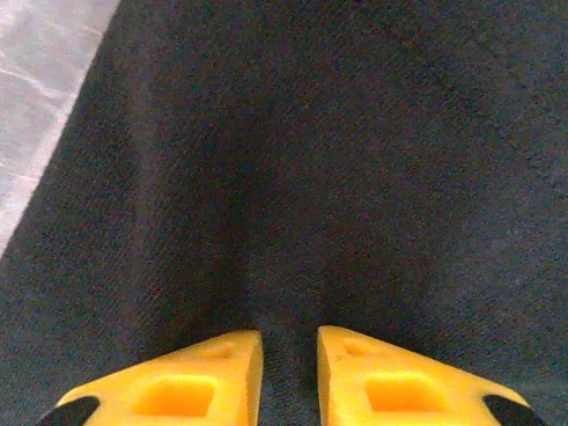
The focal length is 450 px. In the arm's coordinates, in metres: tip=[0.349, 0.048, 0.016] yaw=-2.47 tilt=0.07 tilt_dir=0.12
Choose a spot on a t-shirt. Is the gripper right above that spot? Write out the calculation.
T-shirt: at (352, 111)
Spot straight below the gripper: (288, 347)
Gap right in the image ≈ 0.011 m
Gap up in the image ≈ 0.050 m
Image right, in the arm's axes = (cos(yaw), sin(yaw)) = (cos(-2.47), sin(-2.47)) = (-0.783, -0.622)
Image up, in the arm's axes = (-sin(yaw), cos(yaw)) = (0.622, -0.783)
Move = gap right * image right + gap up * image up = 0.011 * (-0.783, -0.622) + 0.050 * (0.622, -0.783) = (0.022, -0.046) m
Goal = tip + move = (0.349, 0.048) + (0.022, -0.046) = (0.371, 0.002) m
Distance to move = sqrt(0.022^2 + (-0.046)^2) = 0.051 m
Lined up (within 0.02 m)? 0.051 >= 0.02, so no
